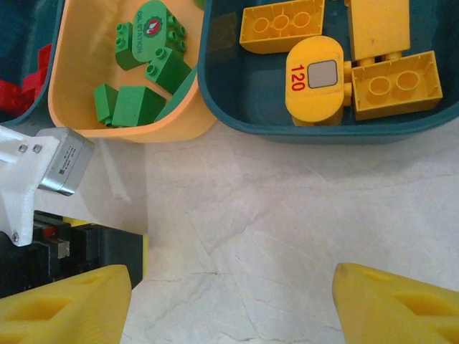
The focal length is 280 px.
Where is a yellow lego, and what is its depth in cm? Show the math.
Position in the image: (273, 28)
Edges: (241, 30), (323, 23)
Span in the image = √((323 − 241)² + (30 − 23)²) = 82 px
Real span ≈ 6.3 cm
Depth = focal length × real span / span in the image = 280 × 6.3 / 82 = 21.5 cm
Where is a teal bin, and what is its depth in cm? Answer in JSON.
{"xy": [241, 82], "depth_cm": 23.8}
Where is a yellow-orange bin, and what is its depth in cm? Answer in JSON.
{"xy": [84, 64], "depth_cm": 28.5}
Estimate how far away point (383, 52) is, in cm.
18.1
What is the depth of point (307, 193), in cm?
21.5
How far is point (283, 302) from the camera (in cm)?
20.8
